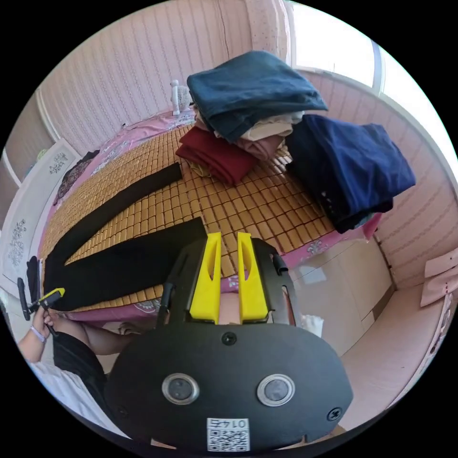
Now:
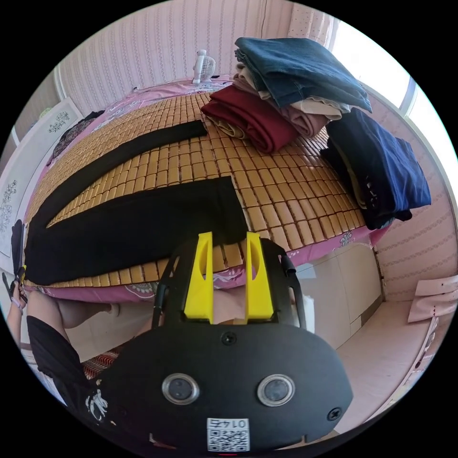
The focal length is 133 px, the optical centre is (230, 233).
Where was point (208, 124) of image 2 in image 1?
[184, 165]
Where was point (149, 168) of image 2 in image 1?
[142, 215]
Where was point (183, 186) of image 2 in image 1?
[167, 229]
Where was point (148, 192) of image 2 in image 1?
[143, 236]
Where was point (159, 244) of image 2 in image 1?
[154, 273]
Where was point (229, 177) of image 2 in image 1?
[199, 217]
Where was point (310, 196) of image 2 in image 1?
[271, 217]
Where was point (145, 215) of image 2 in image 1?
[143, 254]
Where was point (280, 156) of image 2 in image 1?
[243, 185]
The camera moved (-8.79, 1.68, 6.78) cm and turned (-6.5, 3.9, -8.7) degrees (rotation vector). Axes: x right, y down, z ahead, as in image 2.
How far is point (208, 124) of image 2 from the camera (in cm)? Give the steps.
In image 1: (184, 165)
Lens distortion: too large to triangulate
Depth by eye ≈ 33.6 cm
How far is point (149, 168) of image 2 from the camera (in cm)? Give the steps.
In image 1: (142, 215)
Lens distortion: too large to triangulate
Depth by eye ≈ 26.0 cm
